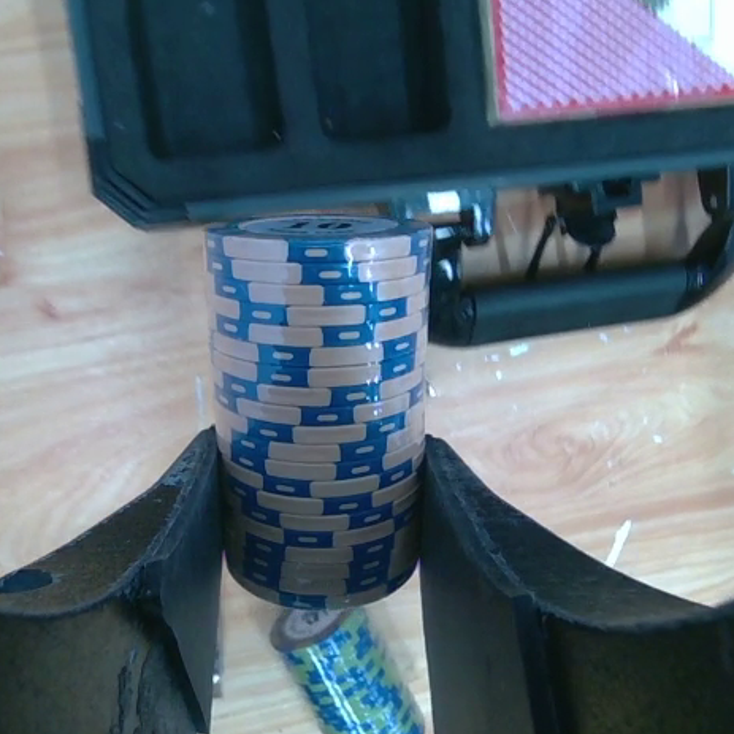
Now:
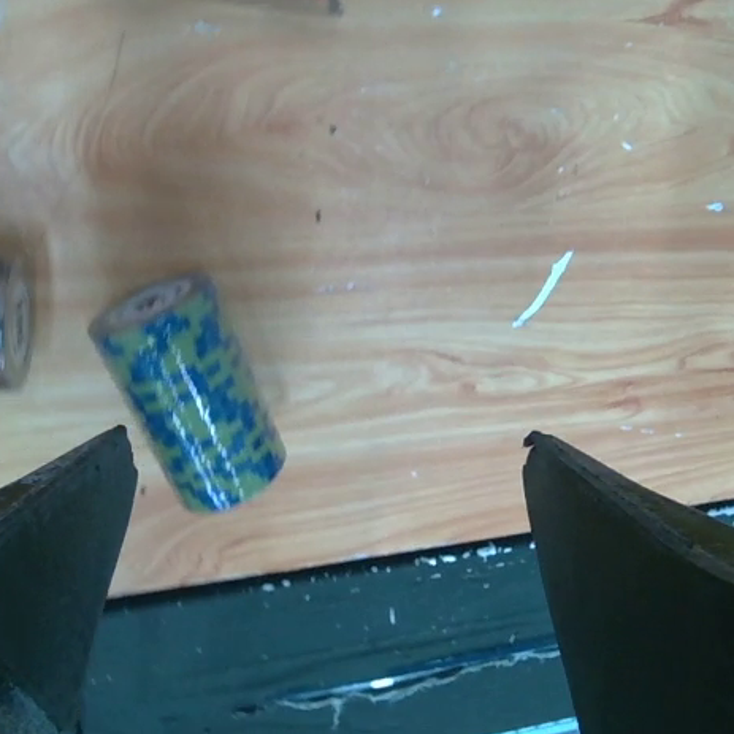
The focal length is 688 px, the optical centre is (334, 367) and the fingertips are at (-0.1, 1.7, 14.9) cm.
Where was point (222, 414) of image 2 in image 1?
[378, 700]
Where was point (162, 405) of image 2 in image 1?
[332, 699]
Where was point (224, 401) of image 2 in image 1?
[379, 690]
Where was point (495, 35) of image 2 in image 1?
[543, 382]
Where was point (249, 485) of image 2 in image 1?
out of view
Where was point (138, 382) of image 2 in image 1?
[314, 683]
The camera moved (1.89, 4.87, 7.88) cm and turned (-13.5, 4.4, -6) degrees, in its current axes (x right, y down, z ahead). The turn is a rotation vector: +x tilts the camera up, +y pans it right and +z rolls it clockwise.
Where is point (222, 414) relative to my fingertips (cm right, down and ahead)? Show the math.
Match in image 1: (378, 700)
Lens distortion: small
Corrected for the turn = (378, 700) rotated by (13.5, -4.4, 6) degrees = (299, 517)
Shift in y = 517 − 414 = 103 px
Pixels from centre = 517 − 367 = 150 px
Depth = (focal length × move down − pixels from centre × move ahead) ÷ shift = (688 × 4.87 − 150 × 7.88) ÷ 103 = (3350.56 − 1182) ÷ 103 = 2168.56 ÷ 103 = 21.1 cm
Right of the camera = (x − centre x) × depth ÷ focal length = (222 − 334) × 21.1 ÷ 688 = -3.4 cm
Down from the camera = (y − centre y) × depth ÷ focal length = (414 − 367) × 21.1 ÷ 688 = 1.4 cm
From the fingertips = (right, down, depth) − fingertips = (-3.4, 1.4, 21.1) − (-0.1, 1.7, 14.9) = (-3.3, -0.3, 6.2) cm
Is that point where the fingertips would close? no
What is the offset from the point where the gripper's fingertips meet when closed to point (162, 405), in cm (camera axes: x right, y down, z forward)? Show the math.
Match in image 1: (332, 699)
Lens distortion: small
Corrected for the turn = (332, 699) rotated by (13.5, -4.4, 6) degrees = (257, 513)
Shift in y = 513 − 405 = 108 px
Pixels from centre = 513 − 367 = 146 px
Depth = (focal length × move down − pixels from centre × move ahead) ÷ shift = (688 × 4.87 − 146 × 7.88) ÷ 108 = (3350.56 − 1150.48) ÷ 108 = 2200.08 ÷ 108 = 20.4 cm
Right of the camera = (x − centre x) × depth ÷ focal length = (162 − 334) × 20.4 ÷ 688 = -5.1 cm
Down from the camera = (y − centre y) × depth ÷ focal length = (405 − 367) × 20.4 ÷ 688 = 1.1 cm
From the fingertips = (right, down, depth) − fingertips = (-5.1, 1.1, 20.4) − (-0.1, 1.7, 14.9) = (-5.0, -0.6, 5.5) cm
Is that point where the fingertips would close? no
